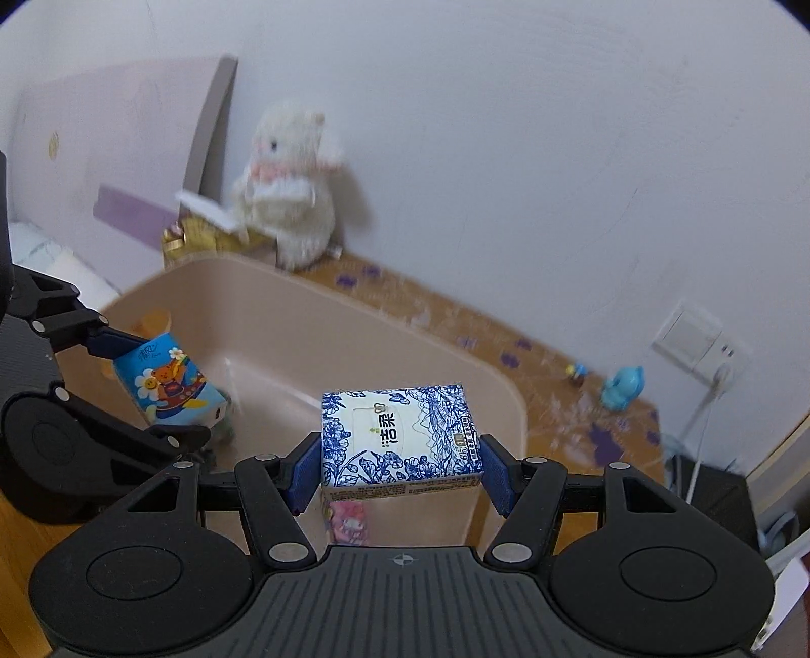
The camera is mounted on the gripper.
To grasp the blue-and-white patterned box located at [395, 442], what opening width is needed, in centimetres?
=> About 5.5cm across.
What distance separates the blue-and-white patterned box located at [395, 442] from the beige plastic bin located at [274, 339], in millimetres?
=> About 229mm apart.
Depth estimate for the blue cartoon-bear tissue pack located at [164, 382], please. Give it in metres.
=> 0.187m, roughly.
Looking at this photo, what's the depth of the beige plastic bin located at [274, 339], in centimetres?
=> Roughly 32.5cm.
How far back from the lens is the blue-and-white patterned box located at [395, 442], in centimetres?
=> That's 13.0cm.
